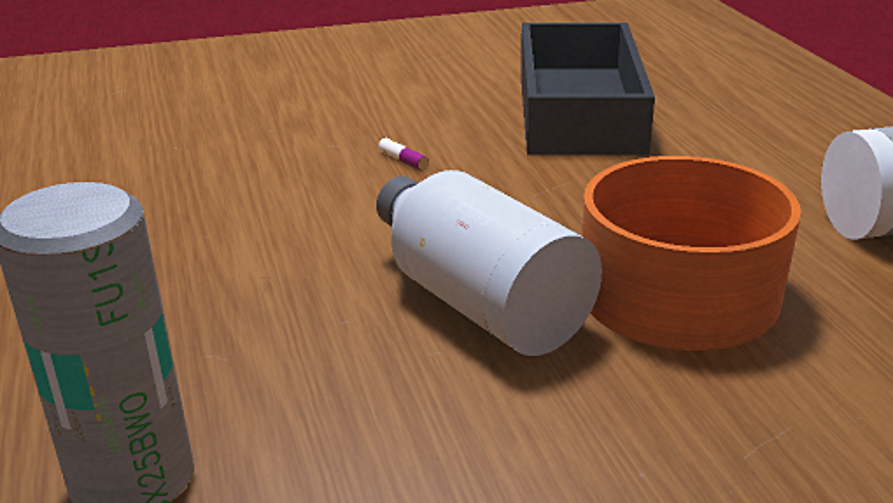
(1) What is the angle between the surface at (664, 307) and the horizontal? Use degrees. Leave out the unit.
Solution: 89
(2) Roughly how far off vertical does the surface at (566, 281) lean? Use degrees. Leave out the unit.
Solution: 0
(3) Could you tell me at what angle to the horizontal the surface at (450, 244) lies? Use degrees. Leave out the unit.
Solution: 57
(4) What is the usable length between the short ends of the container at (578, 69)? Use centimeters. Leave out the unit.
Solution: 16
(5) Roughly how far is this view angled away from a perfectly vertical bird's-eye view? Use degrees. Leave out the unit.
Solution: 61
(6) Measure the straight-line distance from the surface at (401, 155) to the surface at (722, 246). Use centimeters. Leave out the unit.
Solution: 24
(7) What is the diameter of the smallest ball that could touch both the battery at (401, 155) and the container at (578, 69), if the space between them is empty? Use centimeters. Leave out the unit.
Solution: 7
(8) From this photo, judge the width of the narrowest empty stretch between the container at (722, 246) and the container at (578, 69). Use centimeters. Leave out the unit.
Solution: 13
